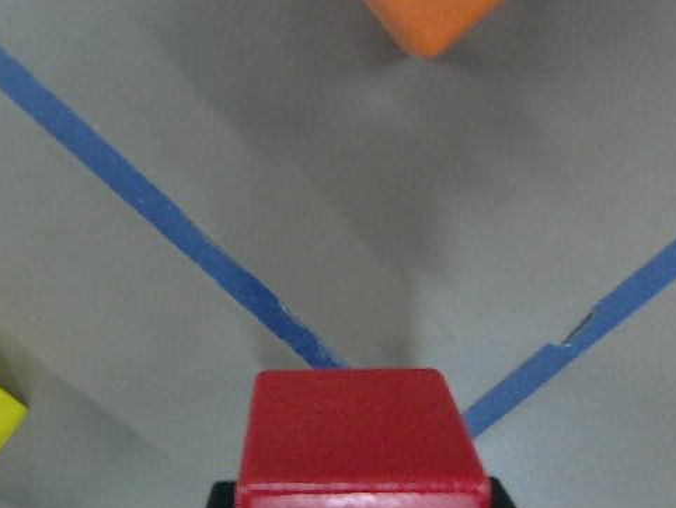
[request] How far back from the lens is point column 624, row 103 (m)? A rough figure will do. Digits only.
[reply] 0.18
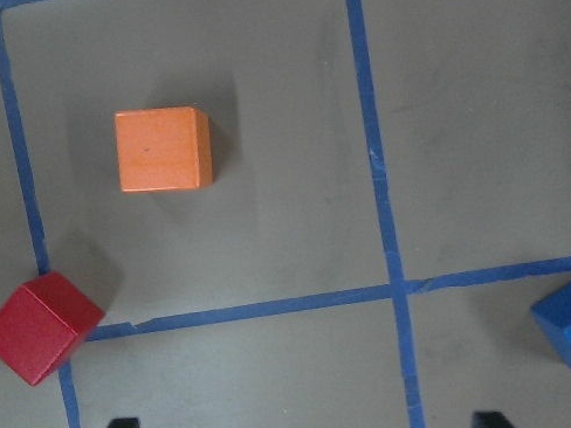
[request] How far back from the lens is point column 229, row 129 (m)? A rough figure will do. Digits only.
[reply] 0.37
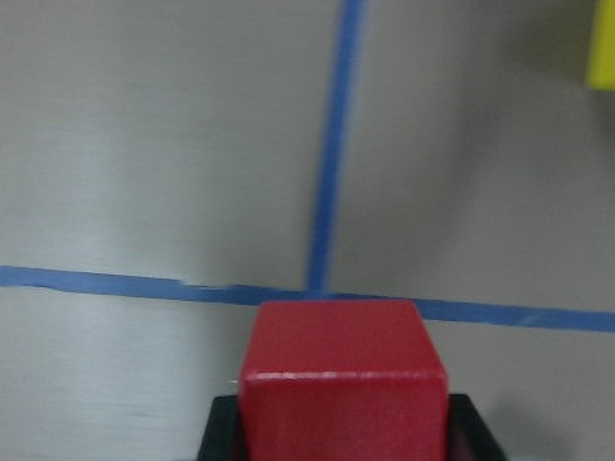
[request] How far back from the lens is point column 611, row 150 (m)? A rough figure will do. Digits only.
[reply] 0.27
